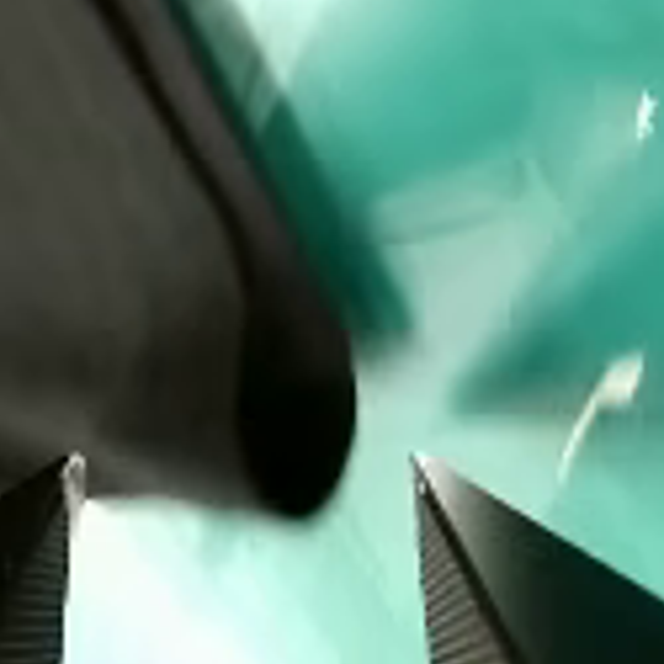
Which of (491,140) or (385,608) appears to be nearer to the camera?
(491,140)

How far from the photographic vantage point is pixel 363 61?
13.5 centimetres

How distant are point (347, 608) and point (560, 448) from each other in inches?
2.19

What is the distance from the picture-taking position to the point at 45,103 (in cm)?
15.2

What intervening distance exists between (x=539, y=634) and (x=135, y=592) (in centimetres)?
10.8

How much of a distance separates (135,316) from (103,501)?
0.05 metres

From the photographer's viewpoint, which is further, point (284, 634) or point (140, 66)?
point (284, 634)

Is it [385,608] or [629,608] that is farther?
[385,608]

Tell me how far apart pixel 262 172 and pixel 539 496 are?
0.199ft

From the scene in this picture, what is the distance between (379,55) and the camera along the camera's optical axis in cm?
13.4

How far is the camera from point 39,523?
0.14m

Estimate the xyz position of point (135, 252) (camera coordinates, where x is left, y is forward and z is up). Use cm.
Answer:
(2.7, 16.4, 1.1)

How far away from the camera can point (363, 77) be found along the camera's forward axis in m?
0.14

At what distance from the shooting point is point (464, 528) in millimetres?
152

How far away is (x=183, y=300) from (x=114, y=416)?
0.03 meters

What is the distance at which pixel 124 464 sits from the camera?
0.640 feet

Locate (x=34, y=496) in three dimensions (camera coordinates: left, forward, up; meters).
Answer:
(0.036, 0.146, -0.020)

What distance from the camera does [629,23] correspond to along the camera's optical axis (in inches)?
4.91

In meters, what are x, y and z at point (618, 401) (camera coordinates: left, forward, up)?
(-0.035, 0.157, -0.009)

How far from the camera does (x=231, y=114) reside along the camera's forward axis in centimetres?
14.5

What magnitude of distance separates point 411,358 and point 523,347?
1.5 cm
